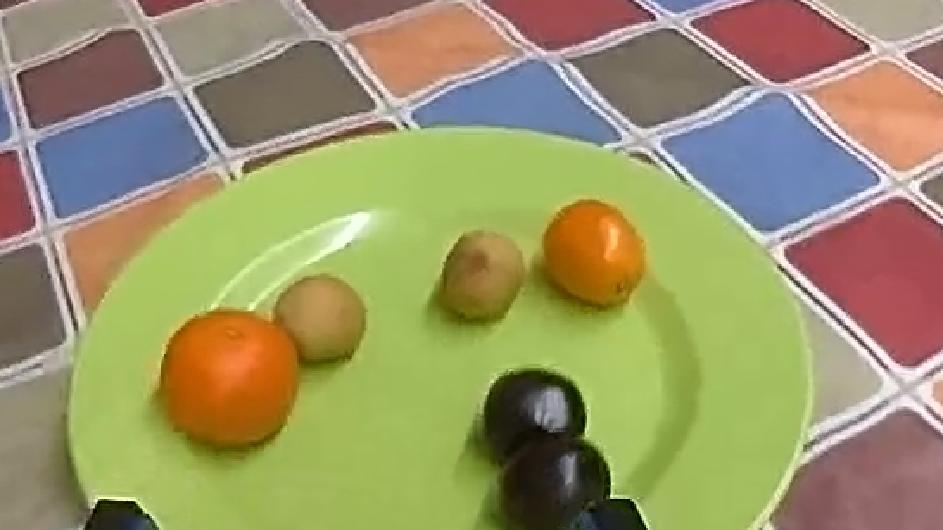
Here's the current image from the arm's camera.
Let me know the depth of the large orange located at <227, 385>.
Somewhere near 29.0 cm.
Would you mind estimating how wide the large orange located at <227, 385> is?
3.9 cm or so.
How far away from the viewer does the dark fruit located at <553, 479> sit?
It's about 26.0 cm away.
